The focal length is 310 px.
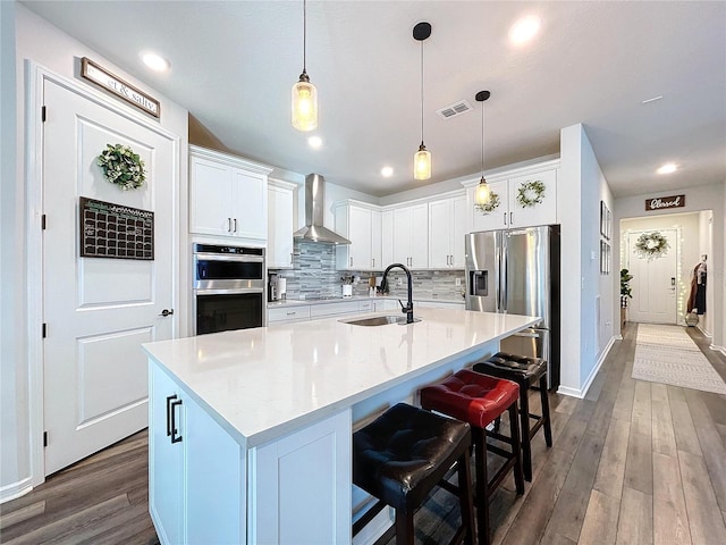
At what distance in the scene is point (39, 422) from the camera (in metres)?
1.77

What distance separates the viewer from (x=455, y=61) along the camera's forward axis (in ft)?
6.67

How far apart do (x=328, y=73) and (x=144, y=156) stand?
1533 mm

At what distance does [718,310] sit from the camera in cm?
473

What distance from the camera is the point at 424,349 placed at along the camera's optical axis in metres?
1.31

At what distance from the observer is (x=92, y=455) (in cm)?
204

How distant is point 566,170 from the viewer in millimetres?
2988

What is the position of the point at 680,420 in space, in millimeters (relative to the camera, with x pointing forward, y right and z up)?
(2516, 2600, -1214)

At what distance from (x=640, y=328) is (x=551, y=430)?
6.39 m

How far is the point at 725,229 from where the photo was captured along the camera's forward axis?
14.6ft

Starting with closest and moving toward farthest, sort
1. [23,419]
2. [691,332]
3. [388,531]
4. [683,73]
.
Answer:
[388,531] → [23,419] → [683,73] → [691,332]

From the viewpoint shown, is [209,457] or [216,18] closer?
[209,457]

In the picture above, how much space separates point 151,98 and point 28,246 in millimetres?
1392

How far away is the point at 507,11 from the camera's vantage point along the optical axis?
5.40ft

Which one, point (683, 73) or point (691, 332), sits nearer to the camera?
point (683, 73)

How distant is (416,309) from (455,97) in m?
1.78

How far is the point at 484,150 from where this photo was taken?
3514 millimetres

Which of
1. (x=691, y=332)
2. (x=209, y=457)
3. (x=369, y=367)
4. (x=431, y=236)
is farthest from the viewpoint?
(x=691, y=332)

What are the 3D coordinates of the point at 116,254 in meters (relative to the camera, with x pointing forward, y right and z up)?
(2.15, -1.73, 0.12)

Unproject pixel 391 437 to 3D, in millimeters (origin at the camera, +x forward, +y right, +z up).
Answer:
(1170, 110, -630)

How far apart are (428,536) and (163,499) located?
3.79 feet

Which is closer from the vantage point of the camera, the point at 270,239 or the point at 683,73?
the point at 683,73

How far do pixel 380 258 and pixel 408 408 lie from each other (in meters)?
3.84
